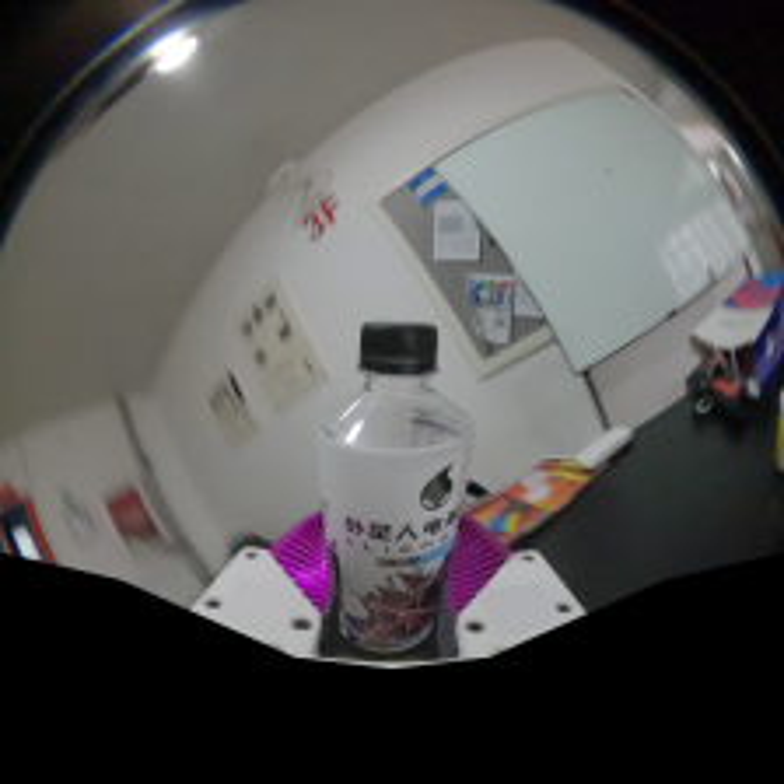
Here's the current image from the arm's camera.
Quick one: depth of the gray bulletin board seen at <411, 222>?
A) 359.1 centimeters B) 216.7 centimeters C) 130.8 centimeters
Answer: C)
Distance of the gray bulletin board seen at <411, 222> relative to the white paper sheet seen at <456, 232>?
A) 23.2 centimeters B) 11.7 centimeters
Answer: A)
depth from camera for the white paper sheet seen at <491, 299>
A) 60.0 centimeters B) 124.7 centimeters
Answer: B)
